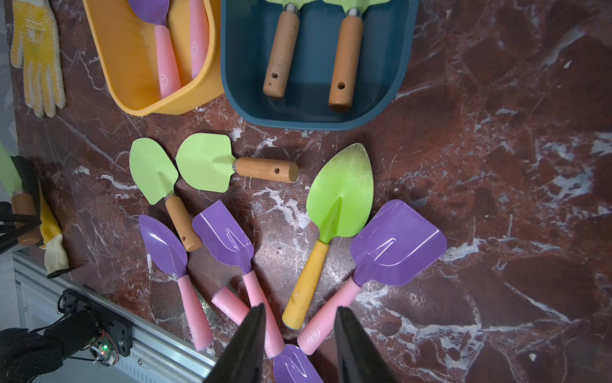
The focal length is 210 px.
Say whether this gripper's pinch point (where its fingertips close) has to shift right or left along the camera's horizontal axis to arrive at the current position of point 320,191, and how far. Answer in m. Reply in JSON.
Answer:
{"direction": "right", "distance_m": 0.024}

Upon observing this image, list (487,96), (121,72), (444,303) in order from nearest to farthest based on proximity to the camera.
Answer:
(487,96)
(444,303)
(121,72)

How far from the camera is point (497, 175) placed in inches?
7.98

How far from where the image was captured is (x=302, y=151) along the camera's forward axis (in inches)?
10.30

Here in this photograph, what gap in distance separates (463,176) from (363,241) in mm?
115

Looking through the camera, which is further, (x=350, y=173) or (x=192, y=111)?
(x=192, y=111)

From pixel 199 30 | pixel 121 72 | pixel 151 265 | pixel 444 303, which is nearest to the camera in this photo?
pixel 444 303

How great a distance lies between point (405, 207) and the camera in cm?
21.3

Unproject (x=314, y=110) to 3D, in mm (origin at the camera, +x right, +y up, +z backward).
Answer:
(18, 87, -246)

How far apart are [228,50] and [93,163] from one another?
0.360m

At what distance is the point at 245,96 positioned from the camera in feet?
0.756

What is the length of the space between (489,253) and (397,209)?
9.9 cm

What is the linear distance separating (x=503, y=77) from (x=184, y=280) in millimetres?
447

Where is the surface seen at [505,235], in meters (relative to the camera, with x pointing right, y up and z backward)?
(0.199, -0.038, -0.207)

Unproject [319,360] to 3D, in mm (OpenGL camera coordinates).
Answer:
(28, -211, -291)

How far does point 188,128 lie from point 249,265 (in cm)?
20.2

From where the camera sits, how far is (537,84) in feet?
0.609

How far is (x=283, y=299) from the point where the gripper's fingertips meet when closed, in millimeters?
220

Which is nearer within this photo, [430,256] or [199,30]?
[430,256]

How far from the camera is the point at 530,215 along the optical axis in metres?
0.199

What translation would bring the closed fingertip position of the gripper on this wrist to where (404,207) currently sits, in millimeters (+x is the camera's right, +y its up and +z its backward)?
(104, 37, -118)

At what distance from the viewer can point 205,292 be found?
13.48 inches

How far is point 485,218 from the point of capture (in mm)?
210

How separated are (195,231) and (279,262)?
0.405 ft

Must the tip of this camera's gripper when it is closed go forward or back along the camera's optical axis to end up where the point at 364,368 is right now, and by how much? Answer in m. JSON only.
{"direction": "back", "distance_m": 0.034}

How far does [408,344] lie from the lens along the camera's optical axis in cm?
25.0

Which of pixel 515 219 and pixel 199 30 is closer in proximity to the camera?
pixel 515 219
